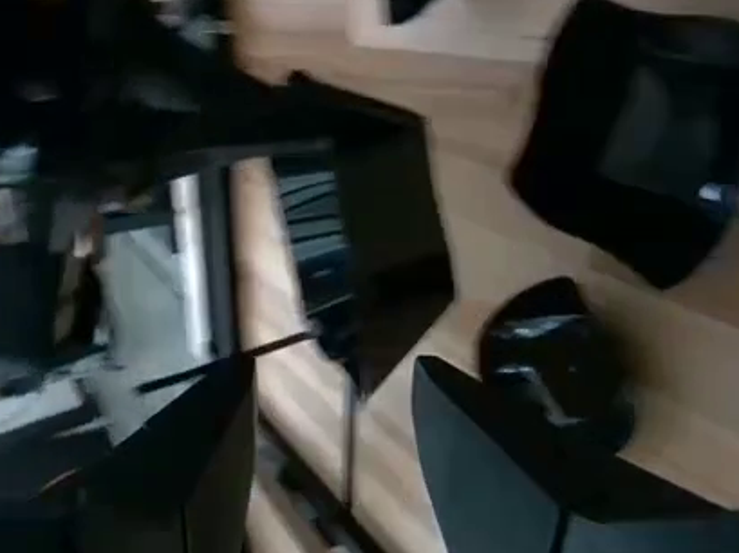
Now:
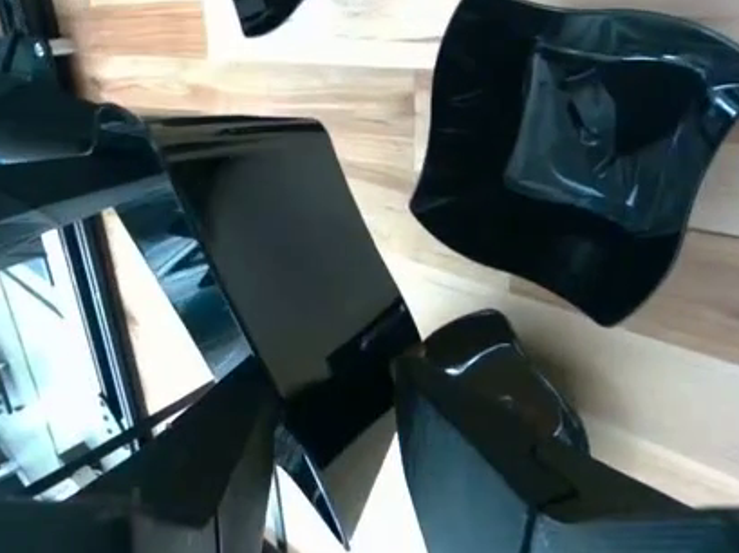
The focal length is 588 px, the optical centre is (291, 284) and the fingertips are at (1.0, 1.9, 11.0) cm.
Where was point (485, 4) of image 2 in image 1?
[591, 8]
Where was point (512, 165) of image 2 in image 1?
[604, 149]
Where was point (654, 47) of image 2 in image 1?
[729, 52]
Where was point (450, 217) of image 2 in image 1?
[544, 192]
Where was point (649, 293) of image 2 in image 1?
[701, 262]
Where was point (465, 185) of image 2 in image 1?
[559, 165]
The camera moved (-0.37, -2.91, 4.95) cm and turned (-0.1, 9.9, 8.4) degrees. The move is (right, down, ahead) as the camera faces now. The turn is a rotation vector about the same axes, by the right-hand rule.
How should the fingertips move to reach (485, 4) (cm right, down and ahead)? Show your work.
In image 1: (591, 8)
Lens distortion: small
Without the rotation = (591, 8) rotated by (0.1, -9.9, -8.4) degrees = (433, -7)
Disparity in x = 433 - 485 = -52 px
Pixels from centre = 433 - 291 = 142 px
Depth = (focal length · move right - pixels from centre · move ahead) / disparity = (588 · (-0.37) - 142 · 4.95) / (-52) = (-217.56 - 702.9) / (-52) = -920.46 / (-52) = 17.7 cm
Right of the camera = (x - centre x) · depth / focal length = (485 - 291) · 17.7 / 588 = 5.8 cm
Down from the camera = (y - centre y) · depth / focal length = (4 - 284) · 17.7 / 588 = -8.4 cm
Offset = (right, down, depth) - fingertips = (5.8, -8.4, 17.7) - (1.0, 1.9, 11.0) = (4.8, -10.3, 6.7) cm
Between the fingers? no
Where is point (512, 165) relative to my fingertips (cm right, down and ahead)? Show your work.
In image 1: (604, 149)
Lens distortion: small
Without the rotation = (604, 149) rotated by (0.1, -9.9, -8.4) degrees = (463, 123)
Disparity in x = 463 - 512 = -49 px
Pixels from centre = 463 - 291 = 172 px
Depth = (focal length · move right - pixels from centre · move ahead) / disparity = (588 · (-0.37) - 172 · 4.95) / (-49) = (-217.56 - 851.4) / (-49) = -1068.96 / (-49) = 21.8 cm
Right of the camera = (x - centre x) · depth / focal length = (512 - 291) · 21.8 / 588 = 8.2 cm
Down from the camera = (y - centre y) · depth / focal length = (165 - 284) · 21.8 / 588 = -4.4 cm
Offset = (right, down, depth) - fingertips = (8.2, -4.4, 21.8) - (1.0, 1.9, 11.0) = (7.2, -6.3, 10.8) cm
Between the fingers? no
